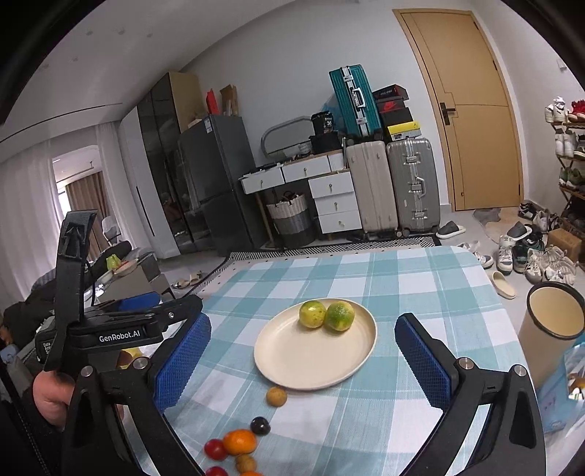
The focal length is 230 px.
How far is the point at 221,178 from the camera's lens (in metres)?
2.188

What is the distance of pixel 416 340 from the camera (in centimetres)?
8.4

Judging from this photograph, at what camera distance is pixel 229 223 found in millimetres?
2441

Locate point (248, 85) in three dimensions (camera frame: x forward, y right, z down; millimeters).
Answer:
(2084, -645, -2006)

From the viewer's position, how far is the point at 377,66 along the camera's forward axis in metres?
1.655

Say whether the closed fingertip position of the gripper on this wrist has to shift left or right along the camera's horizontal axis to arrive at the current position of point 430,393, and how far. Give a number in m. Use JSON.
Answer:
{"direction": "right", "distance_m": 0.050}

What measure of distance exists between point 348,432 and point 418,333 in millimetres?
212

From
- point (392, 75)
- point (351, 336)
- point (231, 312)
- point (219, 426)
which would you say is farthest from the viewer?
point (392, 75)

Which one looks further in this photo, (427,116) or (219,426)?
(427,116)

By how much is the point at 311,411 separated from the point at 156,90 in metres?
3.586

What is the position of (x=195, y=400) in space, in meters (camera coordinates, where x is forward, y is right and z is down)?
(0.286, -0.180, 0.246)

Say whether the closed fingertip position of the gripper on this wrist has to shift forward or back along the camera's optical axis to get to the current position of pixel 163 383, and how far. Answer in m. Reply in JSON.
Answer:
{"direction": "back", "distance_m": 0.068}

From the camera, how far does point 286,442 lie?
0.205m

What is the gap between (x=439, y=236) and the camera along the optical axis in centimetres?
155.1

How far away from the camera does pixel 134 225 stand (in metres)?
2.960

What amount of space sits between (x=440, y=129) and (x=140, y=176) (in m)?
4.102

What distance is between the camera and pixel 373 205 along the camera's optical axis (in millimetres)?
1719

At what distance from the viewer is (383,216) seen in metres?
1.728

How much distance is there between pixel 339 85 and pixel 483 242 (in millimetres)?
1637

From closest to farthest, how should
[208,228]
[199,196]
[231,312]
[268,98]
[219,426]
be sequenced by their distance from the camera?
[219,426]
[231,312]
[268,98]
[199,196]
[208,228]

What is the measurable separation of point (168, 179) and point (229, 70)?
173.2 cm

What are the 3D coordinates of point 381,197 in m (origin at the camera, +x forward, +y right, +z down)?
(1.664, 0.620, -0.442)

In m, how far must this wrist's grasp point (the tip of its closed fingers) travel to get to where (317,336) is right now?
0.266

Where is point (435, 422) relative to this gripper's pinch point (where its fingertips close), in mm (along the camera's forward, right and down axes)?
(42, 154, 160)

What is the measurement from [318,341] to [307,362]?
46 mm

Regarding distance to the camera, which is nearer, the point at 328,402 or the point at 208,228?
the point at 328,402

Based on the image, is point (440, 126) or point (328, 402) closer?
point (328, 402)
